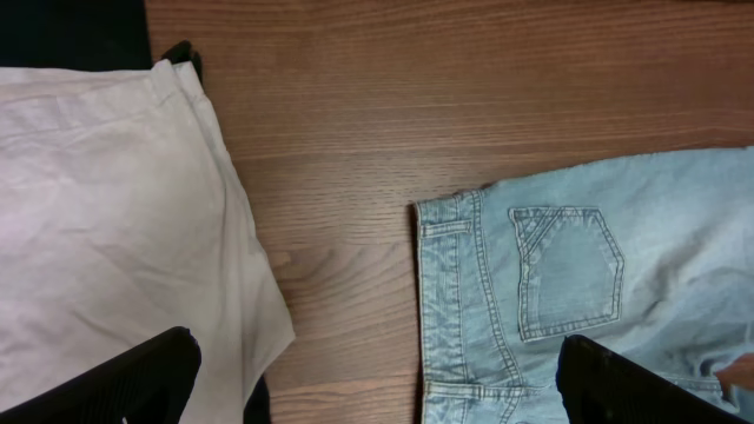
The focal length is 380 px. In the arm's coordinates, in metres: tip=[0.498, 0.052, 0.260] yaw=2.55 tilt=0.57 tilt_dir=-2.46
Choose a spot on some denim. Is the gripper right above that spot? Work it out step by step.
Denim: at (597, 249)
Spot straight below the gripper: (324, 273)
Offset right in the picture ≈ 0.289 m
Offset up in the picture ≈ 0.023 m
Picture right, in the arm's axes = (cos(yaw), sin(yaw)) = (cos(2.55), sin(2.55)) = (-0.830, 0.558)
Picture up, in the arm's axes = (-sin(yaw), cos(yaw)) = (-0.558, -0.830)
Move = offset right * picture right + offset up * picture up = 0.289 * (-0.830, 0.558) + 0.023 * (-0.558, -0.830) = (-0.253, 0.142) m
Target = tip + move = (0.498, 0.052) + (-0.253, 0.142) = (0.245, 0.194) m
Length of the move = sqrt((-0.253)^2 + 0.142^2) = 0.290 m
Lined up (within 0.02 m)? 0.290 >= 0.02, so no
